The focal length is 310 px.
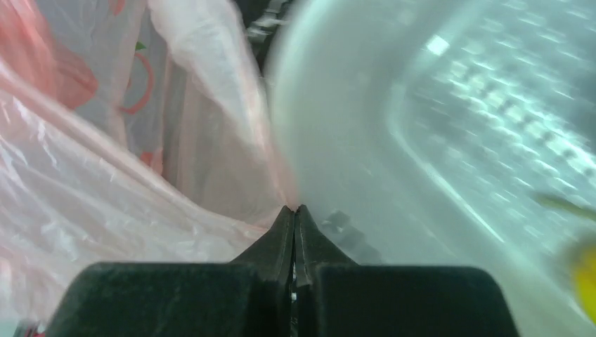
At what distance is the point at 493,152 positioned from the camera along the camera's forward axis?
0.789 ft

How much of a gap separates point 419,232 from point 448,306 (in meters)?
0.262

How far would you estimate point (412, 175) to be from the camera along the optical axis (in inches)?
10.58

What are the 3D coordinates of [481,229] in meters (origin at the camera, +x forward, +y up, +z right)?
(0.253, -0.048, 0.153)

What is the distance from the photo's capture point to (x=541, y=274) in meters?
0.242

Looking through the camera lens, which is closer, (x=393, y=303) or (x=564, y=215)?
(x=393, y=303)

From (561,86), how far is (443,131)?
82mm

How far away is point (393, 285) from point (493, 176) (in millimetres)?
258

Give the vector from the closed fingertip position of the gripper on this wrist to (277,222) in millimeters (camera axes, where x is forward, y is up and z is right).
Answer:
(-33, 0, -6)

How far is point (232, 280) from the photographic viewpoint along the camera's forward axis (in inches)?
1.29

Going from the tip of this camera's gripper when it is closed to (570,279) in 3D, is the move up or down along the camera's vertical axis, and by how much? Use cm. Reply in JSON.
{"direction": "down", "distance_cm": 6.5}

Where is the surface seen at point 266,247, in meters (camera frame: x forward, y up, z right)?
(0.091, -0.023, -0.009)

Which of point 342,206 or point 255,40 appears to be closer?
point 342,206

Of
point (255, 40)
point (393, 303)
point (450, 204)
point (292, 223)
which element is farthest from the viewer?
point (255, 40)

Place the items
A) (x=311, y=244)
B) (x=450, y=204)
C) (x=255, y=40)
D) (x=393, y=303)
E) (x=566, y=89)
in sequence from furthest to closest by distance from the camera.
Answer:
(x=255, y=40), (x=450, y=204), (x=566, y=89), (x=311, y=244), (x=393, y=303)

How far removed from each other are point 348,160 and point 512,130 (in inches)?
5.04

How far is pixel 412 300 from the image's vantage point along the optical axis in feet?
0.103

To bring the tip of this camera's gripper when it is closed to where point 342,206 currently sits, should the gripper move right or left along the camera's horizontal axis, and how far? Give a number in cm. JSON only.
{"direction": "right", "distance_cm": 4.2}

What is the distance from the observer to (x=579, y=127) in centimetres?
21.5

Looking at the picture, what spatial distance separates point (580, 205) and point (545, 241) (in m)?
0.036

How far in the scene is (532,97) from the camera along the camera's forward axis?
222mm

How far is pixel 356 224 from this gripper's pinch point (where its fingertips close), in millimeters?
144

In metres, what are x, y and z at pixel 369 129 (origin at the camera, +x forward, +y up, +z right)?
(0.270, 0.037, 0.063)

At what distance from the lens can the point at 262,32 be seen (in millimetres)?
310

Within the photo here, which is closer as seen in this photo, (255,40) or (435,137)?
(435,137)

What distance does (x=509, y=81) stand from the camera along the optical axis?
22.6cm

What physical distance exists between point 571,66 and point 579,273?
0.147 meters
